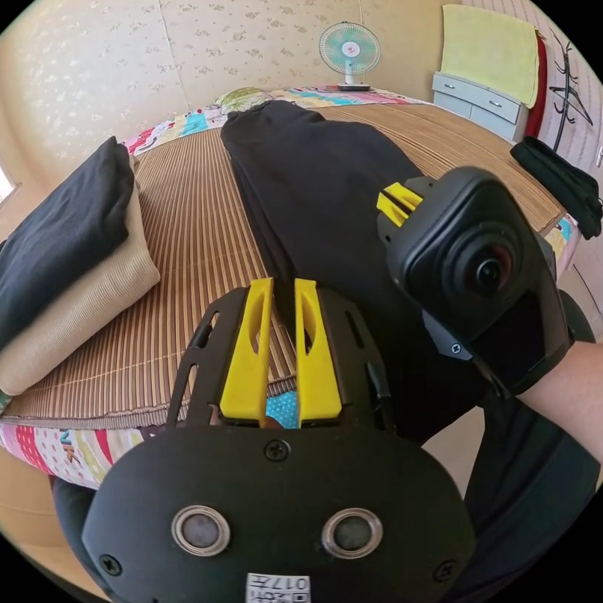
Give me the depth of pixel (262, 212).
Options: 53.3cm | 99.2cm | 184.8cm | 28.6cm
28.6cm

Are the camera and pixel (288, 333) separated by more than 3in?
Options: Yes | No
Yes

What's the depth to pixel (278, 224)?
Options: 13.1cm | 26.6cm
26.6cm

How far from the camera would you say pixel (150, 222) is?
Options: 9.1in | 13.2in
13.2in

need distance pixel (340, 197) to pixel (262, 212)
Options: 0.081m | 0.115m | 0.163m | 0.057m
0.115m

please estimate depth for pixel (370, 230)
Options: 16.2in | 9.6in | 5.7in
9.6in

